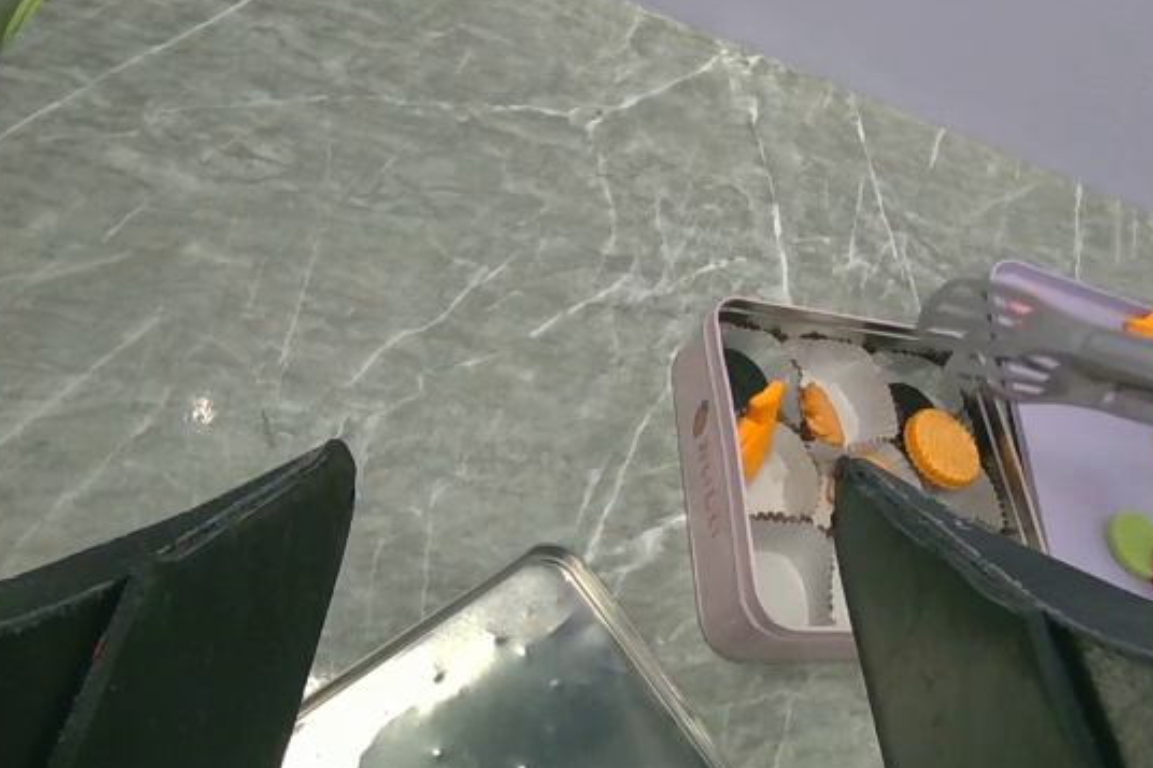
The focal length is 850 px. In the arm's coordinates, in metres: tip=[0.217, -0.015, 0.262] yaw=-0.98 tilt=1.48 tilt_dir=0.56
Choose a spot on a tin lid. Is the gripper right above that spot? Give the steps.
Tin lid: pixel (513, 741)
Spot straight below the gripper: (390, 729)
Offset right in the image ≈ 0.052 m
Offset up in the image ≈ 0.000 m
Image right, in the arm's axes = (cos(yaw), sin(yaw)) = (cos(-0.98), sin(-0.98)) = (0.557, -0.830)
Image up, in the arm's axes = (-sin(yaw), cos(yaw)) = (0.830, 0.557)
Move = offset right · image right + offset up · image up = 0.052 · (0.557, -0.830) + 0.000 · (0.830, 0.557) = (0.029, -0.043) m
New position = tip + move = (0.217, -0.015) + (0.029, -0.043) = (0.246, -0.058) m
Length of the move = √(0.029² + (-0.043)²) = 0.052 m
Lined up (within 0.02 m)? 0.052 ≥ 0.02, so no
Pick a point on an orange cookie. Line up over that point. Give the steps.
Orange cookie: pixel (943, 452)
Spot straight below the gripper: (390, 729)
Offset right in the image ≈ 0.273 m
Offset up in the image ≈ 0.161 m
Image right, in the arm's axes = (cos(yaw), sin(yaw)) = (cos(-0.98), sin(-0.98)) = (0.557, -0.830)
Image up, in the arm's axes = (-sin(yaw), cos(yaw)) = (0.830, 0.557)
Move = offset right · image right + offset up · image up = 0.273 · (0.557, -0.830) + 0.161 · (0.830, 0.557) = (0.286, -0.137) m
New position = tip + move = (0.217, -0.015) + (0.286, -0.137) = (0.503, -0.152) m
Length of the move = √(0.286² + (-0.137)²) = 0.317 m
Lined up already (within 0.02 m)? 0.317 ≥ 0.02, so no
